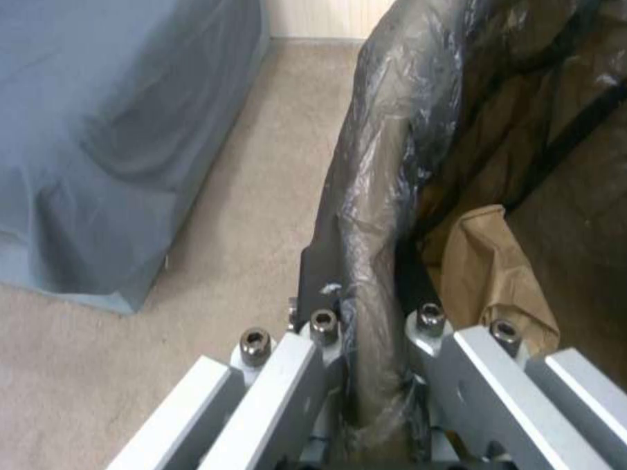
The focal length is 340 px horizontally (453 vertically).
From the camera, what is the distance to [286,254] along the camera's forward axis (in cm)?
65.3

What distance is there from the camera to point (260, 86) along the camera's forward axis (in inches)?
38.00

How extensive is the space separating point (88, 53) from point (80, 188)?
184 millimetres

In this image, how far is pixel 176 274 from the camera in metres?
0.659

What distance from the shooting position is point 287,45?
41.75 inches

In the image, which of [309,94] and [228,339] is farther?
[309,94]

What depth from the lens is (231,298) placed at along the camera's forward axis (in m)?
0.616

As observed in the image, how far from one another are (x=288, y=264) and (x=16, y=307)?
54.9 centimetres

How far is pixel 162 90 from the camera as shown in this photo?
53.9cm

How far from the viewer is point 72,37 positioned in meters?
0.535

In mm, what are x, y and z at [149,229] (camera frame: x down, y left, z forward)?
(-6, 242, 499)

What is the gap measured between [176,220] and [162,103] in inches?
5.75

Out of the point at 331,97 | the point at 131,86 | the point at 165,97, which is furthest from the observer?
the point at 331,97

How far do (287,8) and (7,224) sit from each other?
2.718 feet

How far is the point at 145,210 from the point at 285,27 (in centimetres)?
73.3

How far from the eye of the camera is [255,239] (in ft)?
2.232

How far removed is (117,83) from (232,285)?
30.6cm

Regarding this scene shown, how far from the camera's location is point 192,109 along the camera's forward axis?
0.623 meters

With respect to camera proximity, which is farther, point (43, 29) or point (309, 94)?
point (309, 94)

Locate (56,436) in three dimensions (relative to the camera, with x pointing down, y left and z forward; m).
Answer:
(0.238, 0.405, 0.524)

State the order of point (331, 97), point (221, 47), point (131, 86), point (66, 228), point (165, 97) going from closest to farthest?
point (66, 228) < point (131, 86) < point (165, 97) < point (221, 47) < point (331, 97)

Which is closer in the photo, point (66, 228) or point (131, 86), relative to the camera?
point (66, 228)

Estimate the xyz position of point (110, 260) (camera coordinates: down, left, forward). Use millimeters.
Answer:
(27, 288, 477)
